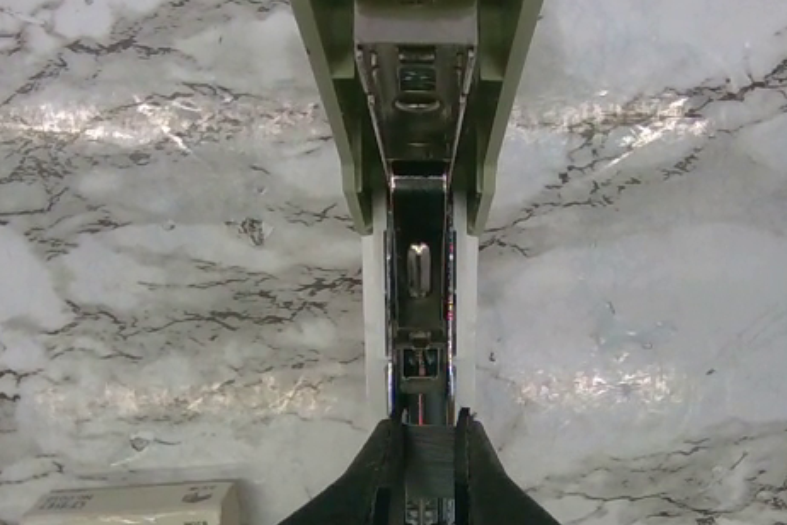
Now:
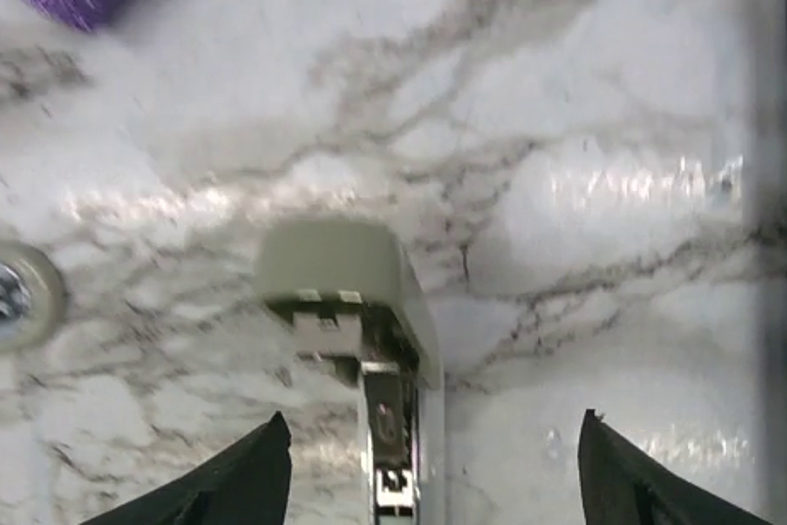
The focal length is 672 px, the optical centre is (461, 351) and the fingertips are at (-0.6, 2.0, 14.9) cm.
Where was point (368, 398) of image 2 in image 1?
[394, 234]
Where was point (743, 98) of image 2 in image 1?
out of view
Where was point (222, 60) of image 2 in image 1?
out of view
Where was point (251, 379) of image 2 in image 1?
[207, 233]
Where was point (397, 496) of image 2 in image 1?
[422, 382]
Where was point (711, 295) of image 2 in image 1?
out of view
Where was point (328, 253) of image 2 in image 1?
out of view
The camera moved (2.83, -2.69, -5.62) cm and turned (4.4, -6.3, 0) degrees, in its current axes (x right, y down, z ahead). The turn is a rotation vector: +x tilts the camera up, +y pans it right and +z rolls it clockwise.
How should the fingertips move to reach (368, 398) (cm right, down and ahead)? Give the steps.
Same point in image 1: (394, 234)
Lens distortion: small
Without the rotation = (394, 234) rotated by (-4.4, 6.3, 0) degrees = (468, 287)
Parallax in y = 287 − 398 = -111 px
Pixels from centre = 287 − 351 = -64 px
Depth = (focal length × move down − pixels from centre × move ahead) / parallax = (672 × (-2.69) − (-64) × (-5.62)) / (-111) = (-1807.68 − 359.68) / (-111) = -2167.36 / (-111) = 19.5 cm
Right of the camera = (x − centre x) × depth / focal length = (368 − 461) × 19.5 / 672 = -2.7 cm
Down from the camera = (y − centre y) × depth / focal length = (398 − 351) × 19.5 / 672 = 1.4 cm
From the fingertips = (right, down, depth) − fingertips = (-2.7, 1.4, 19.5) − (-0.6, 2.0, 14.9) = (-2.1, -0.6, 4.6) cm
Between the fingers? no
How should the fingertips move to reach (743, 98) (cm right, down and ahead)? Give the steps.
Same point in image 1: out of view, so can't triangulate
Estimated depth ≈ 21.5 cm
Right of the camera = (x − centre x) × depth / focal length = (743 − 461) × 21.5 / 672 = 9.0 cm
Down from the camera = (y − centre y) × depth / focal length = (98 − 351) × 21.5 / 672 = -8.1 cm
From the fingertips = (right, down, depth) − fingertips = (9.0, -8.1, 21.5) − (-0.6, 2.0, 14.9) = (9.6, -10.1, 6.6) cm
Between the fingers? no
